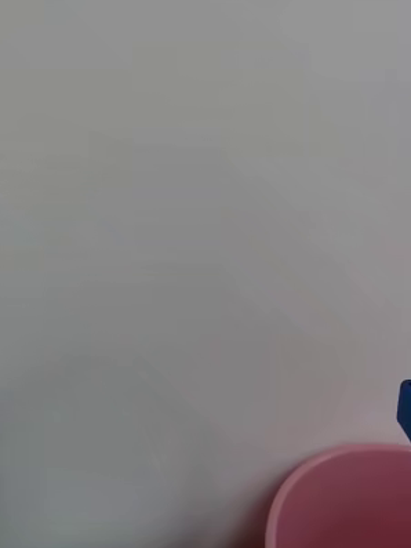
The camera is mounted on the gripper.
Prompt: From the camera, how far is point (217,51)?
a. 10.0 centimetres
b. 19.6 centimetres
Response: b.

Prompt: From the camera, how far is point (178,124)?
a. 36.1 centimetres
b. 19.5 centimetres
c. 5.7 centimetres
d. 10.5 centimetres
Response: b.

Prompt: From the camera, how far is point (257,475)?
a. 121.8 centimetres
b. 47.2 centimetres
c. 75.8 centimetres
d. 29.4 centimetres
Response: d.

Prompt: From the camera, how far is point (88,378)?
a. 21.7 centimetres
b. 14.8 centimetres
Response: a.

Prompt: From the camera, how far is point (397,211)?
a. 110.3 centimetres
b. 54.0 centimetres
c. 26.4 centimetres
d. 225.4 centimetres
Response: c.

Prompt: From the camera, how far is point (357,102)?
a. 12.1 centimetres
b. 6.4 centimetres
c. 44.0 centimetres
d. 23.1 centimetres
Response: d.

